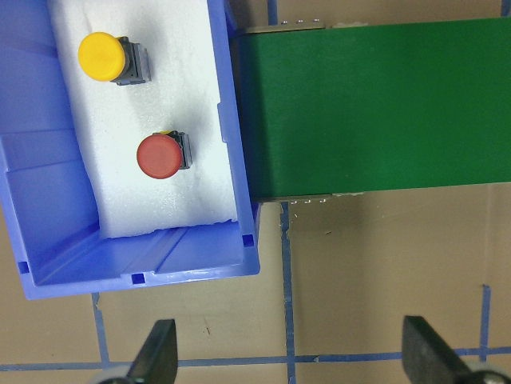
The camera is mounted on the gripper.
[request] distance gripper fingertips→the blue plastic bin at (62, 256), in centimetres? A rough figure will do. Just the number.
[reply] 27
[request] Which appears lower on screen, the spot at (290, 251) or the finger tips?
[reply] the finger tips
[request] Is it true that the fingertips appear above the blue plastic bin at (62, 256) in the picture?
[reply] no
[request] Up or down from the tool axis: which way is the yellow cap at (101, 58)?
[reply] up
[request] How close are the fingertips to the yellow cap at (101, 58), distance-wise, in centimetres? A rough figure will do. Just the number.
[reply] 26
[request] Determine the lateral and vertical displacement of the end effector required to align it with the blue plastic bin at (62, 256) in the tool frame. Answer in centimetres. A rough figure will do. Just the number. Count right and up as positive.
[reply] (-20, -2)
